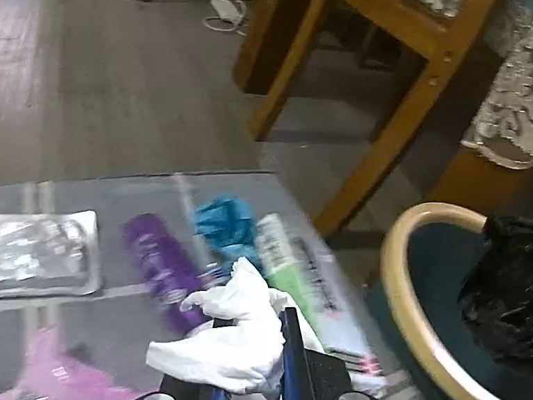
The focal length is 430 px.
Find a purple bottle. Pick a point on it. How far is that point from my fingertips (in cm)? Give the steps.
Where the fingertips would meet: at (256, 333), depth: about 13.1 cm
Purple bottle: at (164, 270), depth: about 27.1 cm
Ahead = object depth - fingertip depth = 27.1 - 13.1 = 14.0 cm
Right of the fingertips: about -5.9 cm
Down from the fingertips: about -0.3 cm
Total distance = sqrt(ahead^2 + right^2 + down^2) = sqrt(14.0^2 + (-5.9)^2 + (-0.3)^2) = 15.2 cm
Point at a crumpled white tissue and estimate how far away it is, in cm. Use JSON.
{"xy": [234, 343], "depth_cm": 9.9}
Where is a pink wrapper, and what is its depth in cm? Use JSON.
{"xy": [67, 378], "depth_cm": 19.4}
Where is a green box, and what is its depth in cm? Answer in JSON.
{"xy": [297, 273], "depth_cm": 27.0}
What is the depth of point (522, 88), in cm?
41.5
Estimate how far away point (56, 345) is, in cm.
21.4
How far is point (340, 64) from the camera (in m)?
1.486
